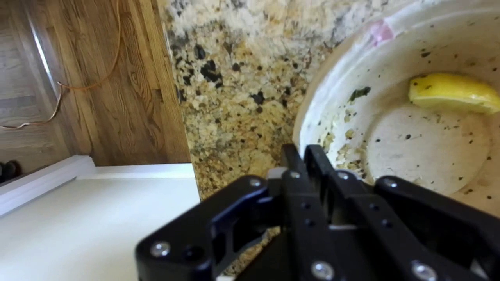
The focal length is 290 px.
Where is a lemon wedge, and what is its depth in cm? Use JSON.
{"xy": [441, 91], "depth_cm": 17.7}
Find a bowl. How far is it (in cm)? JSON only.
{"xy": [383, 137], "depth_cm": 20.4}
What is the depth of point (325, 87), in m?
0.158
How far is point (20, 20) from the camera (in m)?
1.533
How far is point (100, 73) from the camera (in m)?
1.469
